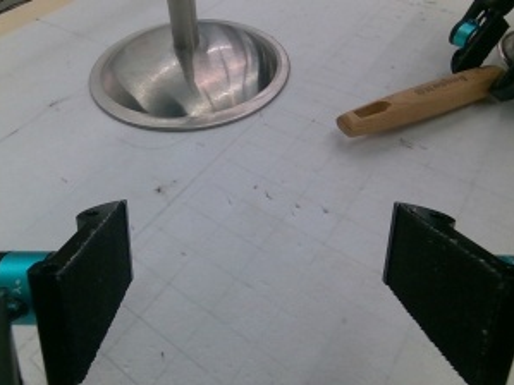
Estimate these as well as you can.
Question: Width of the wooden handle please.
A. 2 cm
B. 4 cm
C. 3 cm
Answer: A

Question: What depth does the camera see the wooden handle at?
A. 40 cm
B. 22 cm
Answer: B

